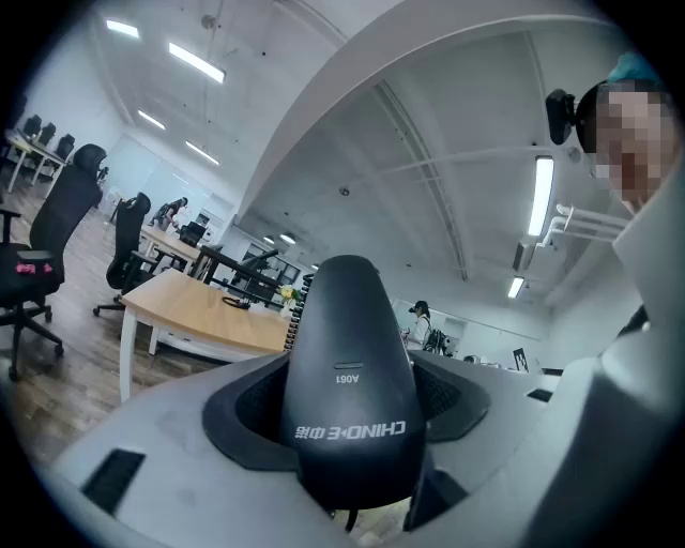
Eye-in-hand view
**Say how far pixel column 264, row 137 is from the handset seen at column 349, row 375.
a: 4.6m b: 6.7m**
a: 4.6m

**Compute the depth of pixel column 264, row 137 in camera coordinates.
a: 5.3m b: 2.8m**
b: 2.8m

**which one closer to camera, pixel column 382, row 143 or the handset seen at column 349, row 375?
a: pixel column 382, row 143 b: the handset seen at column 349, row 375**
b: the handset seen at column 349, row 375

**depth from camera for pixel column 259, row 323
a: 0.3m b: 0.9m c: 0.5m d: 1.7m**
b: 0.9m

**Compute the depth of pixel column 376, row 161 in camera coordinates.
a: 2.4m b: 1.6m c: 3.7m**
a: 2.4m

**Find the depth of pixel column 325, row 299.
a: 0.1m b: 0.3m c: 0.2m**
a: 0.1m

